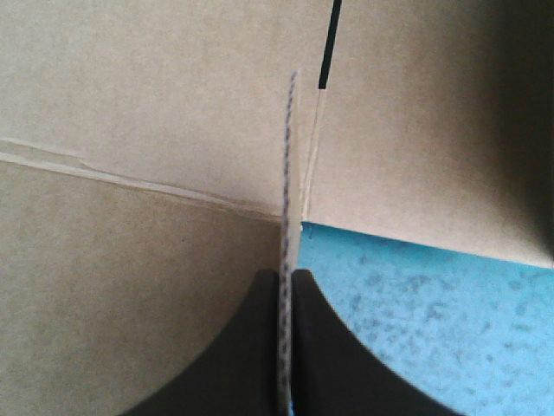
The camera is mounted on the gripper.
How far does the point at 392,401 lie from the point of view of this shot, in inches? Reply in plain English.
The point at 392,401 appears at a camera distance of 2.4 inches.
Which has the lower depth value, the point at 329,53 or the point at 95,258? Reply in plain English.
Of the point at 329,53 and the point at 95,258, the lower depth value goes to the point at 95,258.
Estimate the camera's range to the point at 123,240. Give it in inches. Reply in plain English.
From the viewpoint of this photo, the point at 123,240 is 7.2 inches away.
